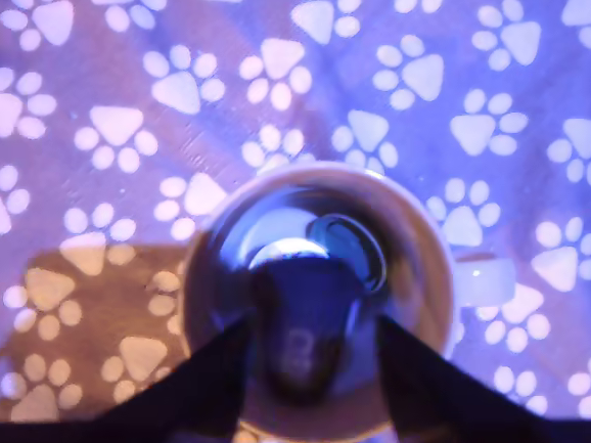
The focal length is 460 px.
- distance from camera to the spot at <188, 139>: 20.8 cm
- estimated 3D distance, the spot at <369, 430> to the spot at <537, 281>: 12.5 cm
- the spot at <119, 240> camera distance: 20.6 cm
- which nearer the spot at <537, 281> or the spot at <369, 430>: The spot at <369, 430>
- depth to the spot at <561, 310>: 21.1 cm
- the spot at <17, 57> z distance from camera: 20.5 cm
- real distance the spot at <17, 57> to the spot at <119, 240>: 9.2 cm
- the spot at <354, 244> distance to camera: 18.1 cm
